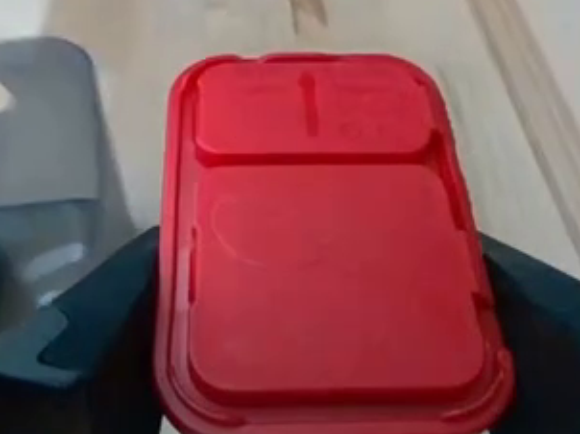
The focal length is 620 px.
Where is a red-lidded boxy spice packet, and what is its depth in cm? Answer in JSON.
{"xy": [323, 241], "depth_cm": 8.5}
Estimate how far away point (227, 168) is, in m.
0.092
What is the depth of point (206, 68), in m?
0.106
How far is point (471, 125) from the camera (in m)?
0.277
